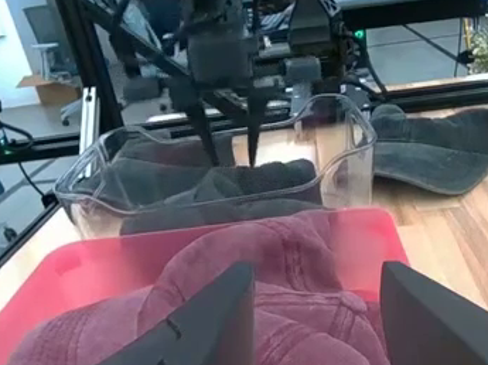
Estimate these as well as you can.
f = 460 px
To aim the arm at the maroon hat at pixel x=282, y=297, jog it 10 millimetres to the left and 75 millimetres down.
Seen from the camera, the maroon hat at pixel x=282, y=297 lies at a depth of 238 millimetres.
